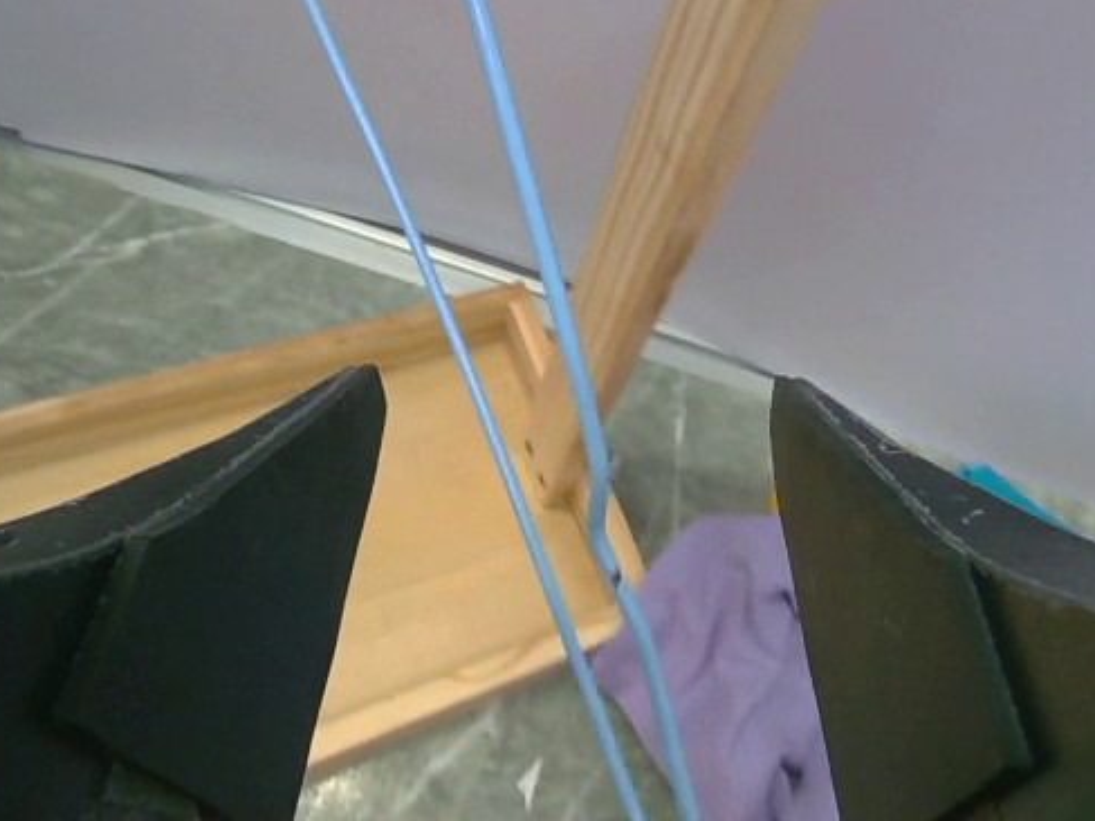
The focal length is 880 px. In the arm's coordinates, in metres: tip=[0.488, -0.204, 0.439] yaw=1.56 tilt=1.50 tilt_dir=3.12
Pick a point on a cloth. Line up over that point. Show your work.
Cloth: pixel (716, 597)
Going straight down, the gripper lands at: (418, 748)
Offset right in the picture ≈ 0.150 m
Offset up in the picture ≈ 0.074 m
Picture right, in the arm's axes = (cos(yaw), sin(yaw)) = (cos(1.56), sin(1.56)) = (0.011, 1.000)
Picture up, in the arm's axes = (-sin(yaw), cos(yaw)) = (-1.000, 0.011)
Move = offset right × picture right + offset up × picture up = 0.150 × (0.011, 1.000) + 0.074 × (-1.000, 0.011) = (-0.072, 0.151) m
Target = tip + move = (0.488, -0.204) + (-0.072, 0.151) = (0.416, -0.053) m
Distance to move = √((-0.072)² + 0.151²) = 0.167 m
Lined up to begin with (within 0.02 m)? 0.167 ≥ 0.02, so no
